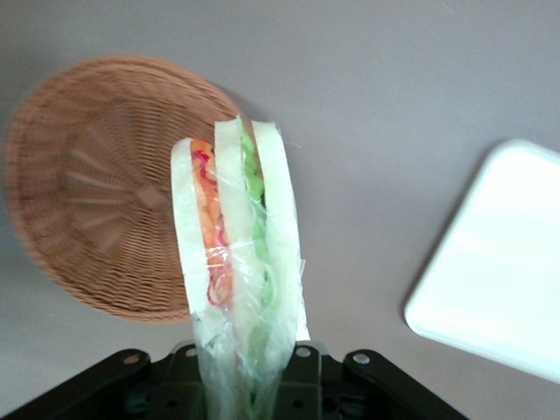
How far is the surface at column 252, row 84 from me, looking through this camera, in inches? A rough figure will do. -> 15
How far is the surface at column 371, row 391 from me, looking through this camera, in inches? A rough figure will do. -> 4
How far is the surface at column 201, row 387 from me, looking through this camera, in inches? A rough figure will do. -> 4
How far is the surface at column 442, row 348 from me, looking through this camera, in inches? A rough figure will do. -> 19
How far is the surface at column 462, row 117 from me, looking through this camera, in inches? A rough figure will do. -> 15
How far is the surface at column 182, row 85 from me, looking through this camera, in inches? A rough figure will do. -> 13
